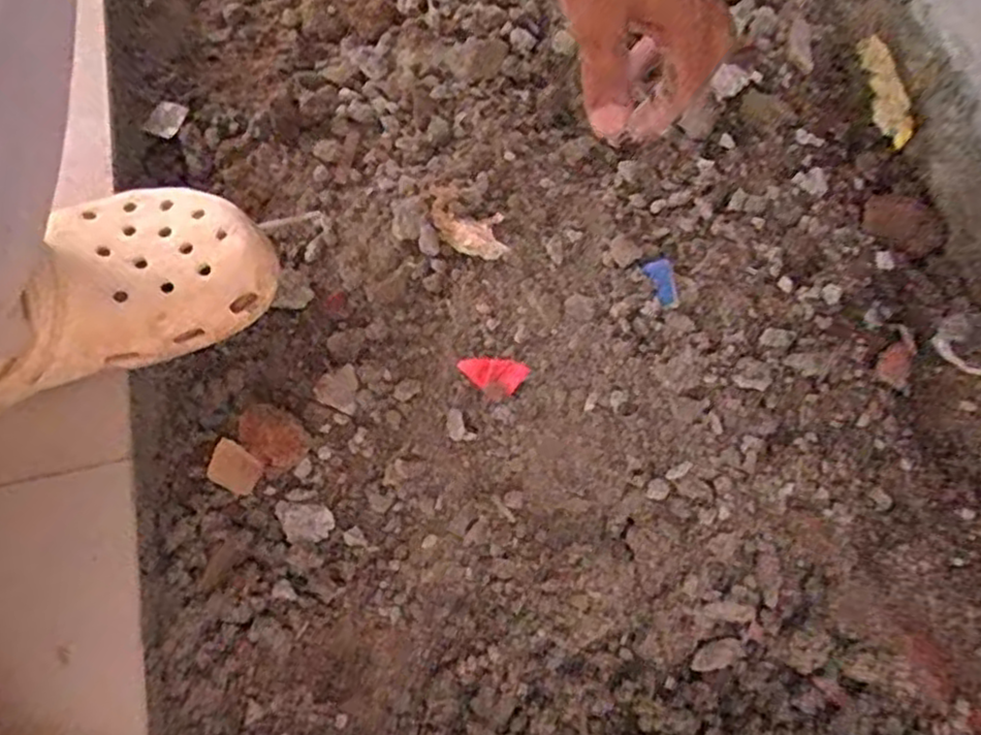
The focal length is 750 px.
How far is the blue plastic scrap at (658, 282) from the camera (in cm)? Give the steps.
Edges: (650, 261), (674, 305)
True size ≈ 3.4 cm
Apparent size = √((674 - 650)² + (305 - 261)²) = 50 px
Depth = focal length × true size / apparent size = 750 × 3.4 / 50 = 51.0 cm
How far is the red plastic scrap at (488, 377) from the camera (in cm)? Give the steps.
Edges: (457, 364), (525, 379)
True size ≈ 4.6 cm
Apparent size = √((525 - 457)² + (379 - 364)²) = 70 px
Depth = focal length × true size / apparent size = 750 × 4.6 / 70 = 49.3 cm
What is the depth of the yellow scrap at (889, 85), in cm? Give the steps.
Edges: (872, 34), (899, 150)
True size ≈ 8.5 cm
Apparent size = √((899 - 872)² + (150 - 34)²) = 119 px
Depth = focal length × true size / apparent size = 750 × 8.5 / 119 = 53.6 cm
